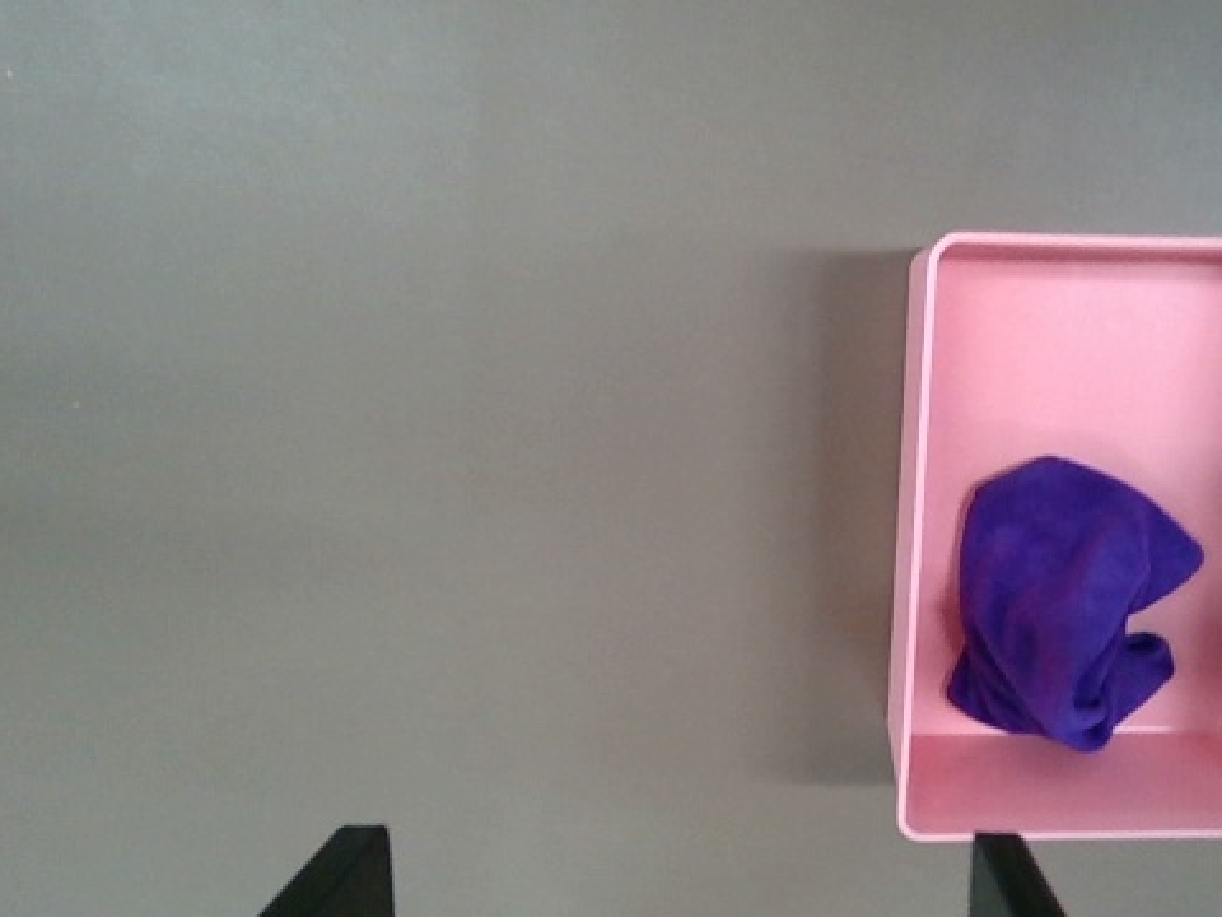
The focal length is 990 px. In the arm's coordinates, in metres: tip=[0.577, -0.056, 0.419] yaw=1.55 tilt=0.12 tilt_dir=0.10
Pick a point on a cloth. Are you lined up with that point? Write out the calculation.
Cloth: at (1062, 602)
Going straight down, the gripper lands at: (719, 424)
Gap right in the picture ≈ 0.189 m
Gap up in the picture ≈ -0.092 m
Picture right, in the arm's axes = (cos(yaw), sin(yaw)) = (cos(1.55), sin(1.55)) = (0.021, 1.000)
Picture up, in the arm's axes = (-sin(yaw), cos(yaw)) = (-1.000, 0.021)
Move = gap right × picture right + gap up × picture up = 0.189 × (0.021, 1.000) + (-0.092) × (-1.000, 0.021) = (0.096, 0.187) m
Target = tip + move = (0.577, -0.056) + (0.096, 0.187) = (0.673, 0.131) m
Distance to move = √(0.096² + 0.187²) = 0.210 m
Lined up (within 0.02 m)? 0.210 ≥ 0.02, so no
